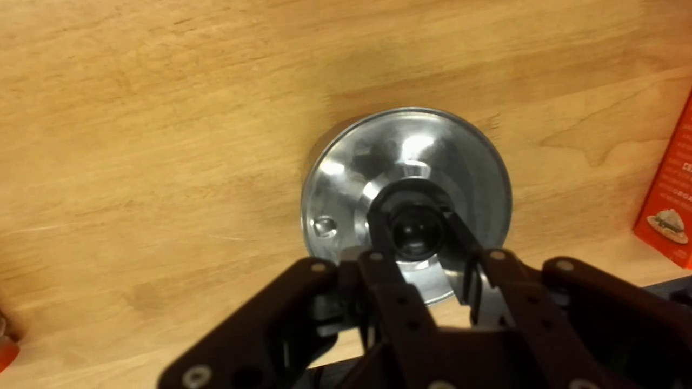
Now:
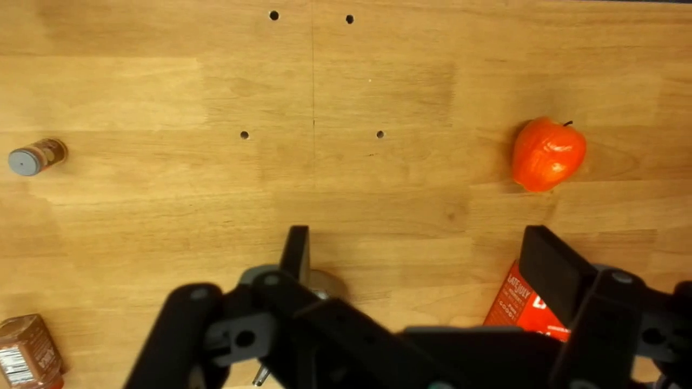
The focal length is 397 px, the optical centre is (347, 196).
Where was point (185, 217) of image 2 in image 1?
[103, 26]
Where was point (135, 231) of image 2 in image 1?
[29, 72]
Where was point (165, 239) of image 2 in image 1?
[85, 79]
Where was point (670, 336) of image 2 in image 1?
on the gripper
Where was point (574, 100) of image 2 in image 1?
out of view
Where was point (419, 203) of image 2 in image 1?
out of view
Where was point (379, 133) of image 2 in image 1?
out of view
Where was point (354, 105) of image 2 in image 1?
out of view
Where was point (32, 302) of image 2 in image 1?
out of view
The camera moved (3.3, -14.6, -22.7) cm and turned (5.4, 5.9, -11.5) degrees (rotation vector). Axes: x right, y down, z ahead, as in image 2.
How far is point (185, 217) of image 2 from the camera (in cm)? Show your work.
Match in image 1: (103, 26)
Lens distortion: small
Corrected for the turn = (103, 26) rotated by (-5.4, -5.9, 11.5) degrees = (92, 9)
Shift in y = 9 - 217 = -208 px
Pixels from centre = 9 - 196 = -187 px
Depth = (focal length × move down - pixels from centre × move ahead) / shift = (397 × (-14.6) - (-187) × (-22.7)) / (-208) = (-5796.2 - 4244.9) / (-208) = -10041.1 / (-208) = 48.3 cm
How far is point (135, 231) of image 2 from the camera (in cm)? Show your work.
Match in image 1: (29, 72)
Lens distortion: small
Corrected for the turn = (29, 72) rotated by (-5.4, -5.9, 11.5) degrees = (-1, 35)
Shift in y = 35 - 231 = -196 px
Pixels from centre = 35 - 196 = -161 px
Depth = (focal length × move down - pixels from centre × move ahead) / shift = (397 × (-14.6) - (-161) × (-22.7)) / (-196) = (-5796.2 - 3654.7) / (-196) = -9450.9 / (-196) = 48.2 cm
